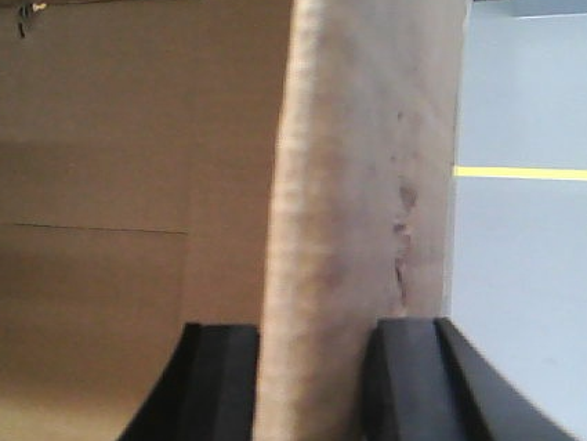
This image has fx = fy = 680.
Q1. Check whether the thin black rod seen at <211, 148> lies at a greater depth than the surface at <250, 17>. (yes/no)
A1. not visible

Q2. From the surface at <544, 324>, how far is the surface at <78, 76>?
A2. 43.3 inches

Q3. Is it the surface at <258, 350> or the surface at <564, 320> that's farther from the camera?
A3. the surface at <564, 320>

